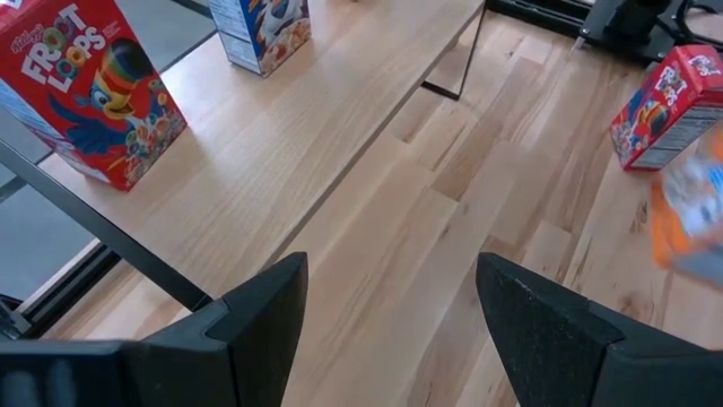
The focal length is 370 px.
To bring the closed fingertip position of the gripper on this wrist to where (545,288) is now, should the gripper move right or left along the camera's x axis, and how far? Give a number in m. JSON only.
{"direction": "right", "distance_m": 0.030}

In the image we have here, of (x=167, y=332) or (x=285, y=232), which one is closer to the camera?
(x=167, y=332)

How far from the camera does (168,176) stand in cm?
26.6

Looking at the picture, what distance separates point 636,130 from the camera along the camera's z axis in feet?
1.406

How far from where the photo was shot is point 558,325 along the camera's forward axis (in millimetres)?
69

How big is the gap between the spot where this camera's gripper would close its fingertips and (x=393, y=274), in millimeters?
279

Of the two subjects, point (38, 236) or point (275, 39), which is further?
point (38, 236)

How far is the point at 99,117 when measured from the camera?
0.219 metres

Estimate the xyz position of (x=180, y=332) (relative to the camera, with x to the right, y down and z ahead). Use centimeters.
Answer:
(-3.1, 2.1, 6.1)

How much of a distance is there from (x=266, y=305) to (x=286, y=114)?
0.811ft

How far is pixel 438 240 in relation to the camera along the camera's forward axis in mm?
402

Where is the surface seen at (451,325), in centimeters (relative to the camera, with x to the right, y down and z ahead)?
(8.5, 11.5, 35.6)

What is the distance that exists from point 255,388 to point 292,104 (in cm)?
26.5

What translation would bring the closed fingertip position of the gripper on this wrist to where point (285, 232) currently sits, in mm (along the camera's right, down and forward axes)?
(-62, -2, 134)

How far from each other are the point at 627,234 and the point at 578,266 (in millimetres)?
75

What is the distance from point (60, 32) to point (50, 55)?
0.013m

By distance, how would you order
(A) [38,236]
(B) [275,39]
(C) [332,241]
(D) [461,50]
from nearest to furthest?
(B) [275,39], (C) [332,241], (D) [461,50], (A) [38,236]

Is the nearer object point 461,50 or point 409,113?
point 409,113

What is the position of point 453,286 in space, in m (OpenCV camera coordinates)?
(0.092, 0.082, 0.376)

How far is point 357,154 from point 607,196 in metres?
0.330

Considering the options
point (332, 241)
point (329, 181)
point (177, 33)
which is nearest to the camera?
point (329, 181)

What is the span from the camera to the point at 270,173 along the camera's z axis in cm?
26.8

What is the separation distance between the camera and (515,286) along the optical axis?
0.276ft

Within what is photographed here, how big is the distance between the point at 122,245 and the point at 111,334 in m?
0.192

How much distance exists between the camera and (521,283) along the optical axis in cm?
8.3

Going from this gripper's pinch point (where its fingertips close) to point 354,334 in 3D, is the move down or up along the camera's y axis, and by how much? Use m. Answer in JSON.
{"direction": "down", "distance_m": 0.104}

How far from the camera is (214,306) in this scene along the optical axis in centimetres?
7.0
